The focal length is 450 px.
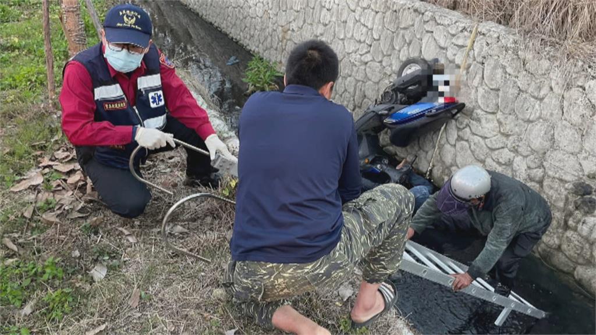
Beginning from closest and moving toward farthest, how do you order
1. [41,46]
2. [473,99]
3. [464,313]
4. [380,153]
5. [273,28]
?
[464,313] → [473,99] → [380,153] → [41,46] → [273,28]

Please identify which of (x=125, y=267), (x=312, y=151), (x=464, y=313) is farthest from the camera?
(x=464, y=313)

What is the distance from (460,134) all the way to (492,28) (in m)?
1.27

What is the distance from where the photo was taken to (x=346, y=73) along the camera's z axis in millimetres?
7461

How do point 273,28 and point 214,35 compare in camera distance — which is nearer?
point 273,28

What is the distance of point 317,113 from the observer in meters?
2.25

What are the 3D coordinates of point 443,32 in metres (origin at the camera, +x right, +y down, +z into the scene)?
(1.81, -1.68, 5.54)

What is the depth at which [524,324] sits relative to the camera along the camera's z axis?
13.8 ft

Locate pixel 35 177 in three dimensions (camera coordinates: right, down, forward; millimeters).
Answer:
(-2405, 93, 4098)

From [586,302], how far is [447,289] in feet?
4.30

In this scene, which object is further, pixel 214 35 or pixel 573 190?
pixel 214 35

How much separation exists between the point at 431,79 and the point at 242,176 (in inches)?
159

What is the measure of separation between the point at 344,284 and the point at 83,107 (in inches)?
91.8

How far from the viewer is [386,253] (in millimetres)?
2771

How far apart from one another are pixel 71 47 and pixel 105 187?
2700mm

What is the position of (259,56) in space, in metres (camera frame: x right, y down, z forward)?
(-0.90, -2.59, 10.38)

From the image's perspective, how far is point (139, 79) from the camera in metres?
3.54

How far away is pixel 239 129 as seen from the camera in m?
2.45

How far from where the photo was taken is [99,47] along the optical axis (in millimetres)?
3389

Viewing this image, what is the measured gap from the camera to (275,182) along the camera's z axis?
7.34 feet

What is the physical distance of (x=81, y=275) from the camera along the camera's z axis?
317 cm

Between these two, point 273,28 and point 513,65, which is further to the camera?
point 273,28

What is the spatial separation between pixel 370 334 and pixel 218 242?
1.37 meters
